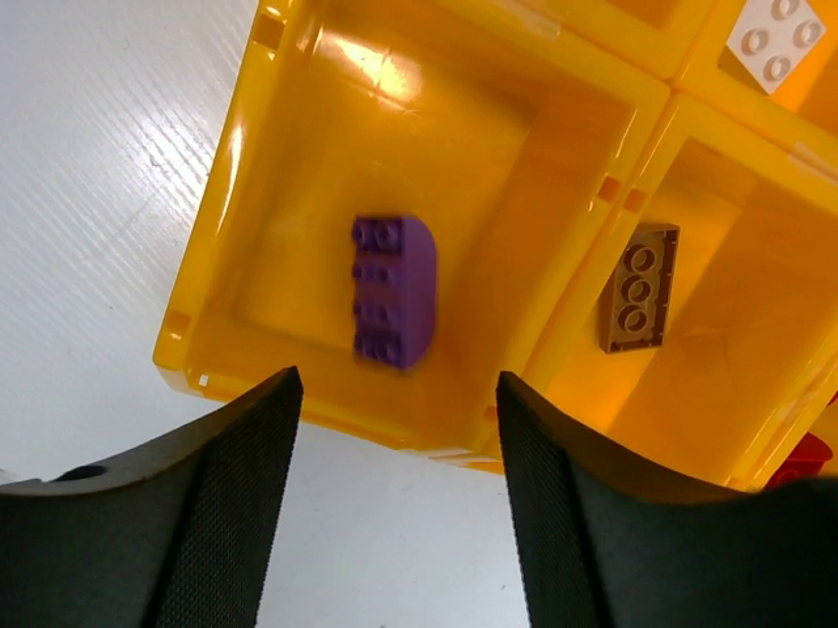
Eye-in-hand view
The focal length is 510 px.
If the image were flipped left-to-right, on which side of the purple brick at pixel [394, 292] would the brown brick at pixel [640, 289] be, right or left? Answer: left
Listing them right to left as the camera sees them, which should I name first, the purple brick at pixel [394, 292] or the brown brick at pixel [640, 289]? Answer: the brown brick
